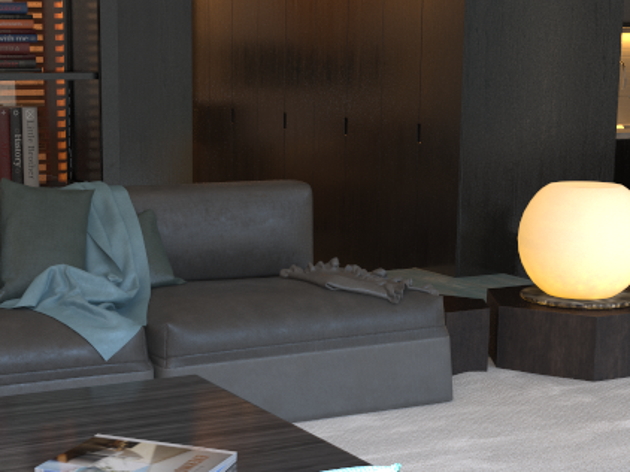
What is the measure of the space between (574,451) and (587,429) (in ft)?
0.79

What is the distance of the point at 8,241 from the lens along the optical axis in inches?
158

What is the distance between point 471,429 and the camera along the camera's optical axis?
13.3 feet

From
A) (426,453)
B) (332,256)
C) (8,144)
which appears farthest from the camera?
(332,256)

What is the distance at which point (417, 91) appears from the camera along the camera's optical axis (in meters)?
7.04

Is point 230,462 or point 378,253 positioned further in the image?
point 378,253

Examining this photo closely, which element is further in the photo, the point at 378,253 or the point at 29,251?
the point at 378,253

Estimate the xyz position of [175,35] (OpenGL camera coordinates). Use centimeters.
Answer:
(-61, 88, -584)

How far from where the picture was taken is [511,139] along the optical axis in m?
6.89

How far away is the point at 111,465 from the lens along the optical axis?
2.53 metres

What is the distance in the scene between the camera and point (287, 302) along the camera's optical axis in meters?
4.10

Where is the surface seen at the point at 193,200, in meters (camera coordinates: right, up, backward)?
(-0.41, 0.12, -4.46)

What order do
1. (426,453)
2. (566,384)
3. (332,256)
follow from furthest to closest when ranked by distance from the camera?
1. (332,256)
2. (566,384)
3. (426,453)

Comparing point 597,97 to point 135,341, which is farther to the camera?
point 597,97

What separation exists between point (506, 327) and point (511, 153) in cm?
225

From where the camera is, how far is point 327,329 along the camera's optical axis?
409 cm

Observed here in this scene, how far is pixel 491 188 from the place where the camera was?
22.5ft

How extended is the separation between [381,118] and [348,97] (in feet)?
1.20

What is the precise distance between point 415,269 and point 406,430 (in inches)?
122

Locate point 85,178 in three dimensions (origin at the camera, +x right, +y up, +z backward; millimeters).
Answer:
(-1075, 270, -6174)

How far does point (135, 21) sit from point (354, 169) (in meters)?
2.19

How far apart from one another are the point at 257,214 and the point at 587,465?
1450 millimetres

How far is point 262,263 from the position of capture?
4565mm
